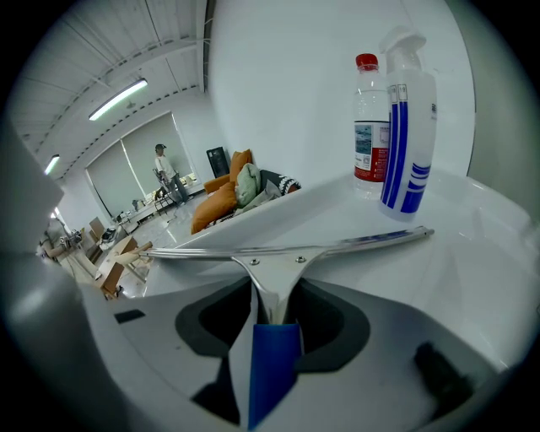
Which object has the greater depth, the surface at [383, 176] or the surface at [346, 145]? Answer in a sentence.

The surface at [346, 145] is more distant.

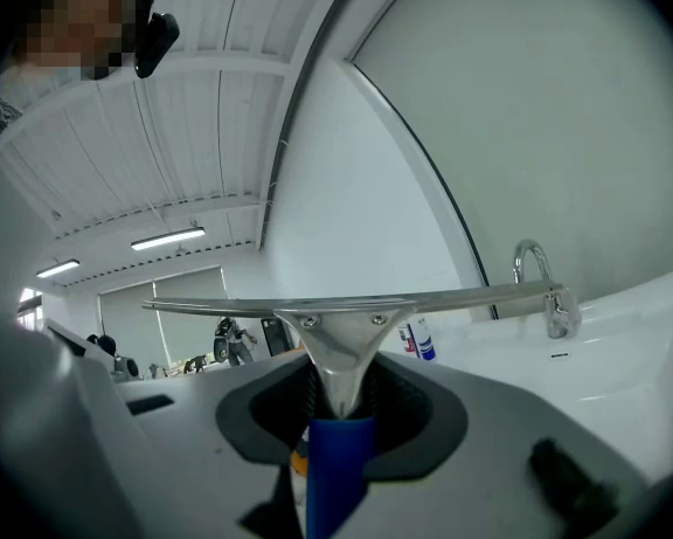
Which object has the greater depth, the surface at [353, 320] or the surface at [237, 140]? Answer in a sentence.

The surface at [237, 140] is more distant.

